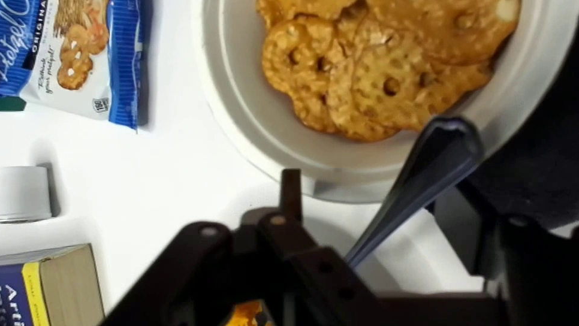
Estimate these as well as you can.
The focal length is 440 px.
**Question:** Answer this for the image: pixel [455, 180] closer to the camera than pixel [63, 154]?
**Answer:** yes

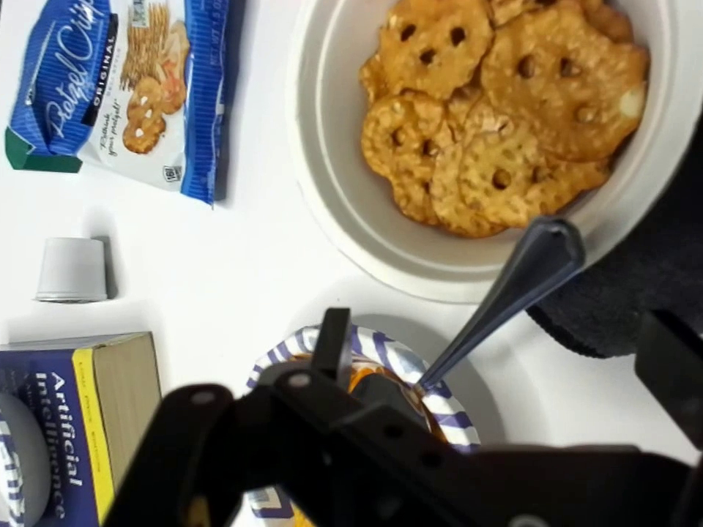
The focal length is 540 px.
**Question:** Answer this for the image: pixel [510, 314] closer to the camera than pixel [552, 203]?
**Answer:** yes

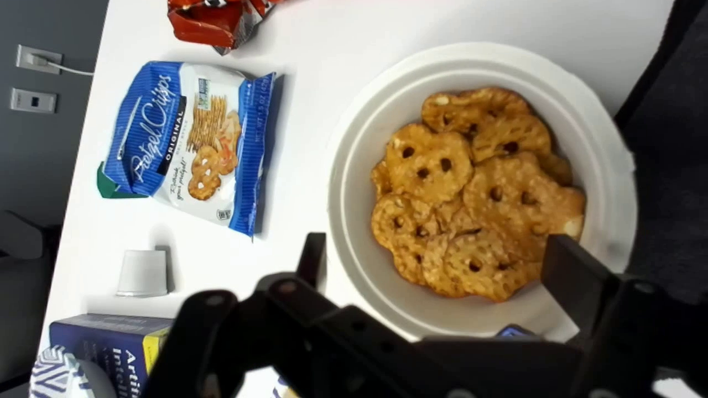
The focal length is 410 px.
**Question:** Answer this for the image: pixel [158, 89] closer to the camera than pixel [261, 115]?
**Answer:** no

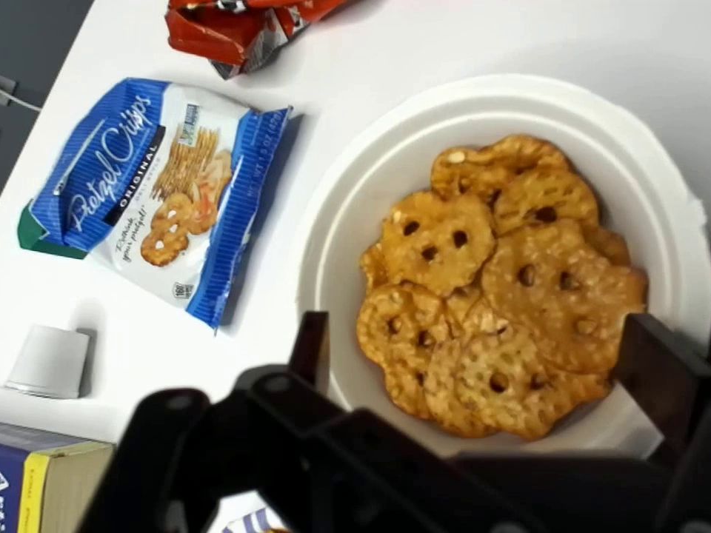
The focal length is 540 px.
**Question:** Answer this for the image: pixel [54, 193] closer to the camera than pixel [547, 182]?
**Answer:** no

